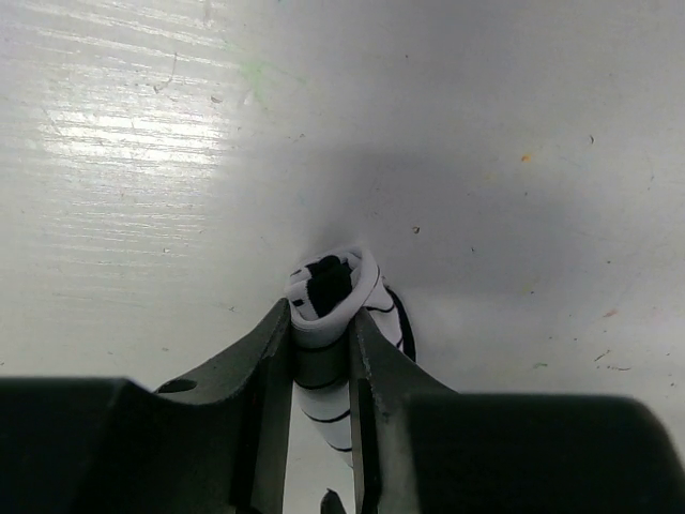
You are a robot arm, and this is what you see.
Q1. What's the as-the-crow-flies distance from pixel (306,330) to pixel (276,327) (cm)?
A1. 0.8 centimetres

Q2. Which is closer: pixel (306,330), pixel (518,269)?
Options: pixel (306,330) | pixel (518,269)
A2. pixel (306,330)

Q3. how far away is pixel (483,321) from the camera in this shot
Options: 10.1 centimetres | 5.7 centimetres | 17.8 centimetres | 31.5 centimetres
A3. 17.8 centimetres

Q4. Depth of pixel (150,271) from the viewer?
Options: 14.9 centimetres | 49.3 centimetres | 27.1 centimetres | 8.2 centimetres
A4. 14.9 centimetres

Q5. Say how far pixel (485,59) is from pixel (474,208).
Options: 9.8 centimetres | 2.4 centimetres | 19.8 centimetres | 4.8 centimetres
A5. 4.8 centimetres

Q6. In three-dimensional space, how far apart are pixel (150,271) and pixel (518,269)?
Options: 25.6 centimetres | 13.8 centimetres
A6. 13.8 centimetres

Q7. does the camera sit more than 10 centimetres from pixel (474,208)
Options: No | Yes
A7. Yes

